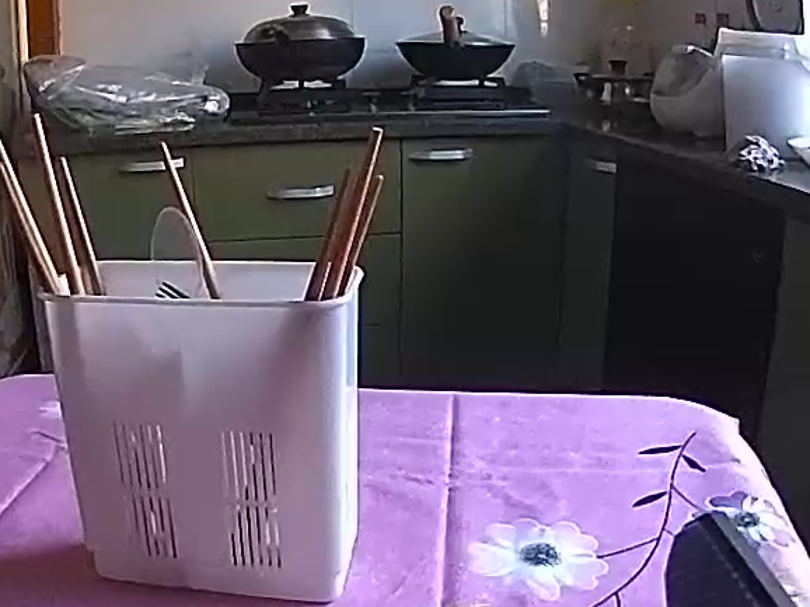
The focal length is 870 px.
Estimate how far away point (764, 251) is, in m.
1.13
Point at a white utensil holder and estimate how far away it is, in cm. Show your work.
Location: (209, 421)
Endpoints: (65, 430), (357, 432)
Apparent size = √((357 - 65)² + (432 - 430)²) = 292 px
Real size ≈ 13.8 cm
Depth = focal length × real size / apparent size = 870 × 13.8 / 292 = 41.1 cm
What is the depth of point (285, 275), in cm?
41.5
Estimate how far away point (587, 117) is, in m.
1.91
